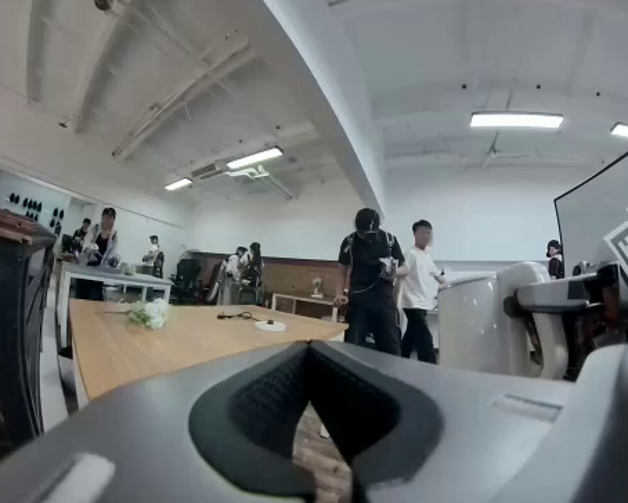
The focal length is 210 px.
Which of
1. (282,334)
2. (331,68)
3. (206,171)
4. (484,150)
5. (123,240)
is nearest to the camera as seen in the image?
(282,334)

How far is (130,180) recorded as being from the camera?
4601 mm

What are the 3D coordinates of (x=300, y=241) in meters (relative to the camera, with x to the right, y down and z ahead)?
(-0.294, -0.216, 4.620)

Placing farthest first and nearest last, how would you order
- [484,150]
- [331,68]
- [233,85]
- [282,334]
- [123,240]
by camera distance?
[123,240] → [484,150] → [233,85] → [331,68] → [282,334]

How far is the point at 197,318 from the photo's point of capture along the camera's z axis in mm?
976

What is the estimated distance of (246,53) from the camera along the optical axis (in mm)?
1884

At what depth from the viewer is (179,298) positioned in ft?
15.550

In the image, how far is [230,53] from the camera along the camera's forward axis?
1825 mm

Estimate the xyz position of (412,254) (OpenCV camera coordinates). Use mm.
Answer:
(1119, 38, 2242)

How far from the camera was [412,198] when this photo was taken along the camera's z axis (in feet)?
12.095

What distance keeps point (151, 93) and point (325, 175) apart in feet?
12.541

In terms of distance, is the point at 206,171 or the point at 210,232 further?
the point at 210,232

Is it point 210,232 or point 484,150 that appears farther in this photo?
point 210,232

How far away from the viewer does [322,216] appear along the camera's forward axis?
4.490 meters

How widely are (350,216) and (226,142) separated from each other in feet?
10.037

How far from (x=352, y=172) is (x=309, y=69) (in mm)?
1290

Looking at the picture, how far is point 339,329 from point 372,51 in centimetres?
300.9

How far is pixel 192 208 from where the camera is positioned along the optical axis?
6.484 metres

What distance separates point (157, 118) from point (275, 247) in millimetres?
3688

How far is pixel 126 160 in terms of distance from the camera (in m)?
4.373

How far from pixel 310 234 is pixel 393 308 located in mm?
3160

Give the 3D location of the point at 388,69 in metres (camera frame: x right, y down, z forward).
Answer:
(0.982, -2.342, 2.087)

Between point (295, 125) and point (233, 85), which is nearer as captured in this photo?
point (233, 85)
